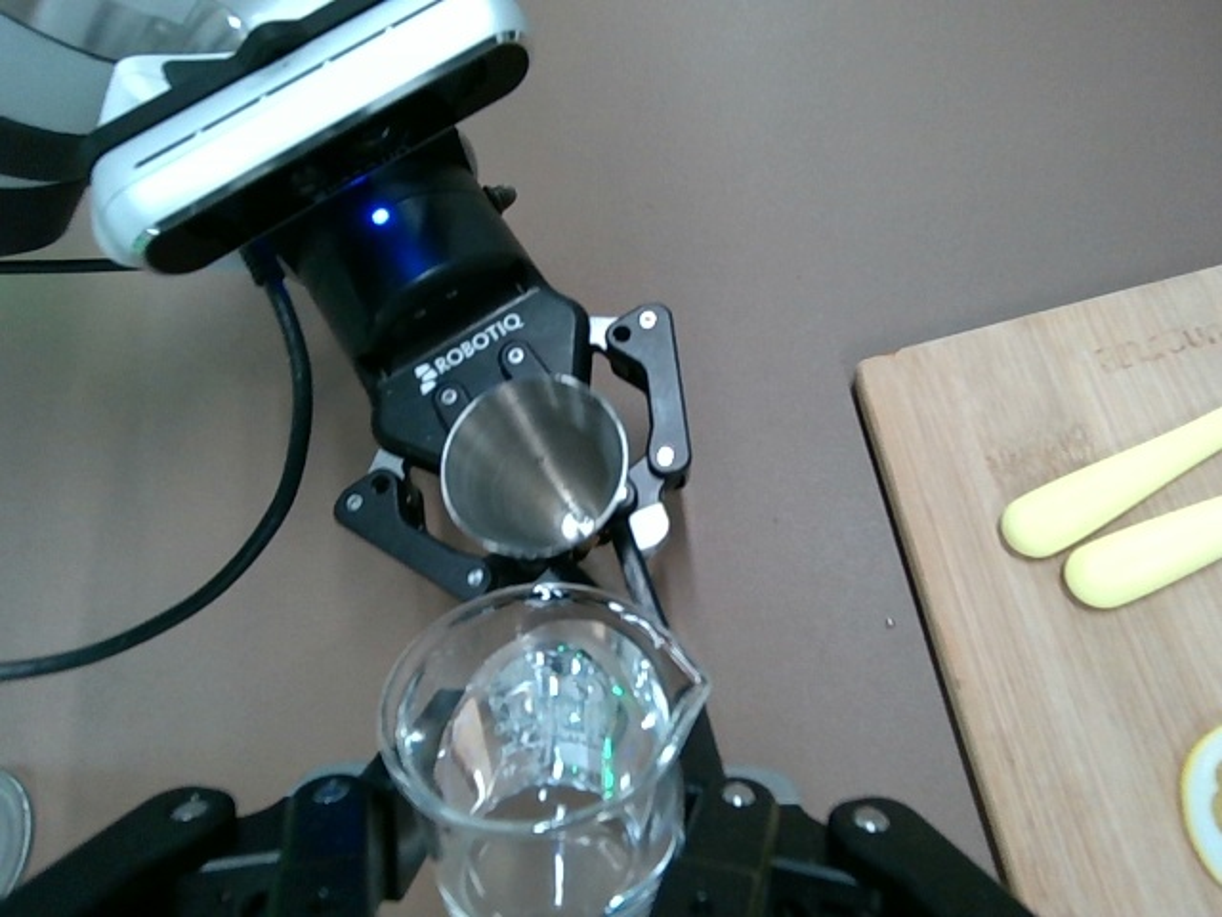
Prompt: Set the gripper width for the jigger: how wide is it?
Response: Approximately 4.7cm.

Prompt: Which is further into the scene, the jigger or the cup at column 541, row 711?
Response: The jigger sits farther back.

